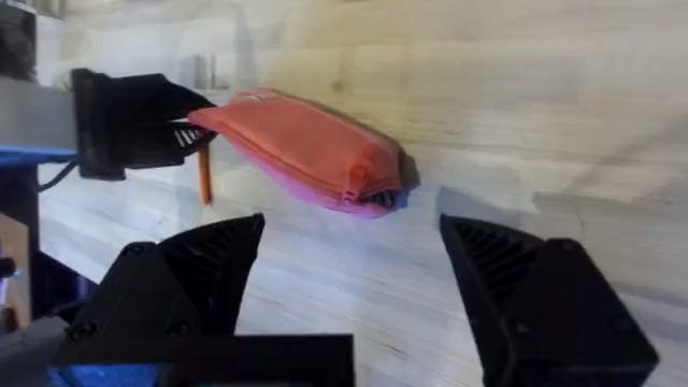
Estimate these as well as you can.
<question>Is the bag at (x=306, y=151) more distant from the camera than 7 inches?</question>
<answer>yes</answer>
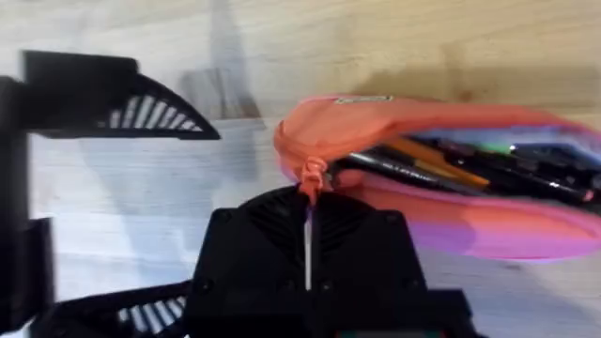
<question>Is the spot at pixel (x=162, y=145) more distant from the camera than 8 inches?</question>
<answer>yes</answer>
